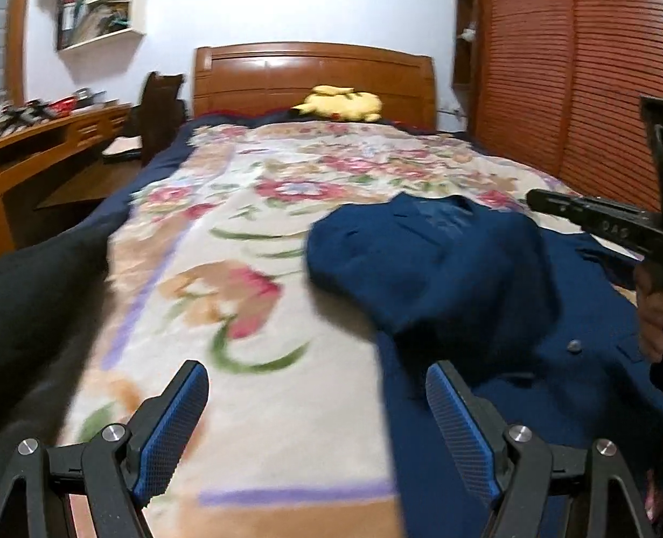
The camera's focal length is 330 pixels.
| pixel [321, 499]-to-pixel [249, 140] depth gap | 110.2 cm |
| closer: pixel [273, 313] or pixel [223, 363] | Pixel [223, 363] |
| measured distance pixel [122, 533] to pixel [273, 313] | 31.0 cm |
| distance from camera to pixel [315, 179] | 80.4 cm |
